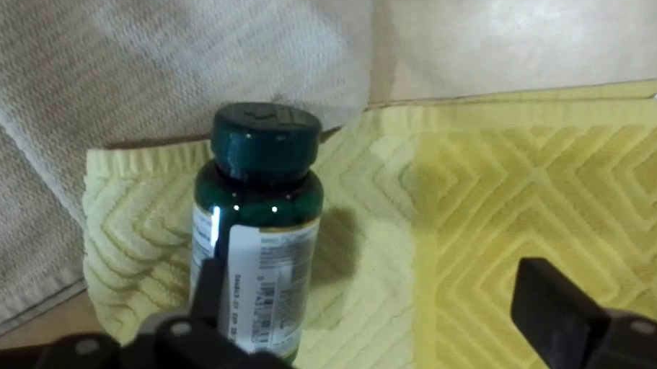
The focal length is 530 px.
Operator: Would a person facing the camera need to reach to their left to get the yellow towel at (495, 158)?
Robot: yes
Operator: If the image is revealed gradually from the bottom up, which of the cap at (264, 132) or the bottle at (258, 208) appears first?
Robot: the bottle
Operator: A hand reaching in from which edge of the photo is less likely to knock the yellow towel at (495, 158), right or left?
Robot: left
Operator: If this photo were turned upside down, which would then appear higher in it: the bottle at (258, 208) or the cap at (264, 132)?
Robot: the bottle
